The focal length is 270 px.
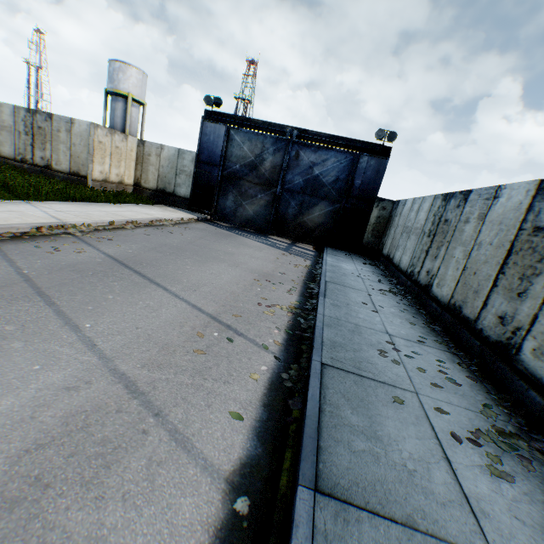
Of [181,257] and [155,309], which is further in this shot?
[181,257]

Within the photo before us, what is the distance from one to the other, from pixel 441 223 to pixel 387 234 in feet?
21.8

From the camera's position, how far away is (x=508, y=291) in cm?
471

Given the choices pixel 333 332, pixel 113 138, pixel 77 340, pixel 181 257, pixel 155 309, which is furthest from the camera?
pixel 113 138

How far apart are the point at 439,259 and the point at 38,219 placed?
11332 mm

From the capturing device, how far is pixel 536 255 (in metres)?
4.33

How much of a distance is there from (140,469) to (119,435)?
400 millimetres

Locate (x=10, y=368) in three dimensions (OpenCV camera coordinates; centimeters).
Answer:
(-272, 100, 283)

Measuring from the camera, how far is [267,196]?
54.6ft

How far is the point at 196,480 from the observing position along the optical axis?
220 cm

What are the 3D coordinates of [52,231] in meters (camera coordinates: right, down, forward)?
(-6.05, -1.11, 7.49)

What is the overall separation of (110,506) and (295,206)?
1575cm

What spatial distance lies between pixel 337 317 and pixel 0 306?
5575mm

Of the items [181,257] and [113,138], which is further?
[113,138]

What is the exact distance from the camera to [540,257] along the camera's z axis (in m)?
4.26

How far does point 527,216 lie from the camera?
15.7 ft

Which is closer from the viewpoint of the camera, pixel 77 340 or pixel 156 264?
pixel 77 340

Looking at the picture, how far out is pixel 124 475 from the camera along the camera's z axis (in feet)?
6.93

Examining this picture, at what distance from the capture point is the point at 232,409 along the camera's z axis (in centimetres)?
299

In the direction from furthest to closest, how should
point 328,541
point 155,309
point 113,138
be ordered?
point 113,138 → point 155,309 → point 328,541

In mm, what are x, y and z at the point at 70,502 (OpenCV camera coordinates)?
(-1386, 1591, 1875)

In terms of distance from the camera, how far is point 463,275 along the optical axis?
246 inches

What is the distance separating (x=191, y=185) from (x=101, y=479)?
17279 millimetres
